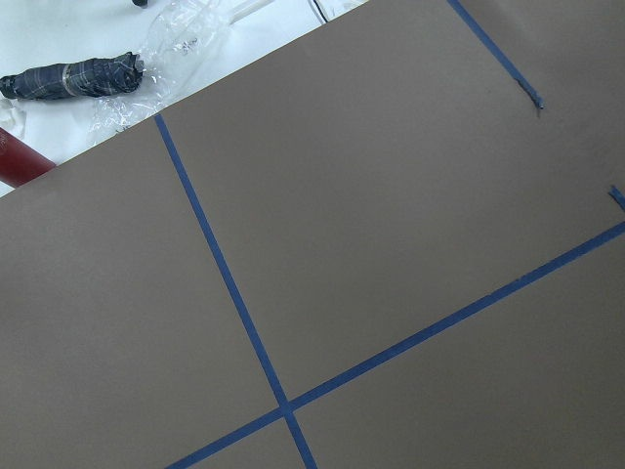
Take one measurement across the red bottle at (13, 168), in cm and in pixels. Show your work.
Actual size ≈ 5.8 cm
Endpoints: (4, 182), (28, 147)
Size in the image = √((28 - 4)² + (182 - 147)²) = 42 px
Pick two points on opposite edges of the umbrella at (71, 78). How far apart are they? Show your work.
Actual size ≈ 4.8 cm
Endpoints: (69, 64), (74, 94)
Size in the image = √((74 - 69)² + (94 - 64)²) = 30 px
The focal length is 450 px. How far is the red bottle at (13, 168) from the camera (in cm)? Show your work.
Depth = focal length × actual size / size in the image = 450 × 5.8 / 42 = 62.1 cm
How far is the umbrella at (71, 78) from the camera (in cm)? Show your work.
Depth = focal length × actual size / size in the image = 450 × 4.8 / 30 = 72.0 cm
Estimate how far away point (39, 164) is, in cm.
64.9
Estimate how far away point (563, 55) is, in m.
0.53
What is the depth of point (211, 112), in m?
0.58
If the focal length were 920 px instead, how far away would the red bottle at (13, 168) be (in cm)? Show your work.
Depth = focal length × actual size / size in the image = 920 × 5.8 / 42 = 127.0 cm
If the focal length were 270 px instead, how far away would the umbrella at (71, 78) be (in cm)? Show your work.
Depth = focal length × actual size / size in the image = 270 × 4.8 / 30 = 43.2 cm
